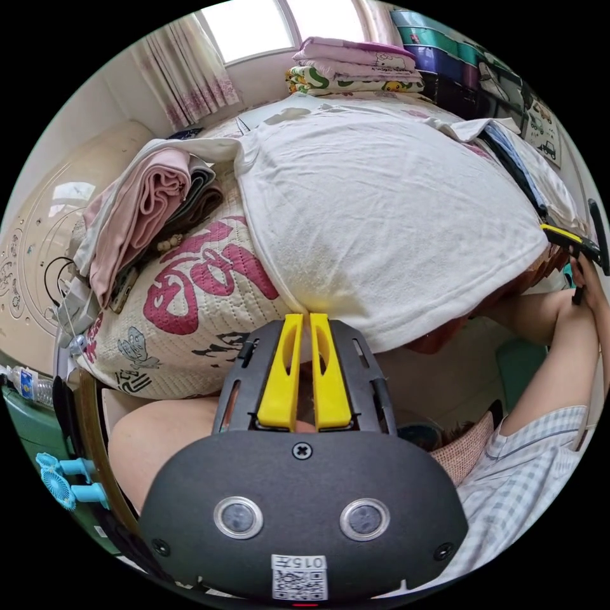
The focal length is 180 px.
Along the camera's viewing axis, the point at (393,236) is 7.6 inches out.
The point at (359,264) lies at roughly 7.5 inches from the camera.
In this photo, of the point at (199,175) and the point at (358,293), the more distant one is the point at (199,175).
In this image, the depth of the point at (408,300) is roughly 6.4 inches.
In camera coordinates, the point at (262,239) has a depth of 8.8 inches.
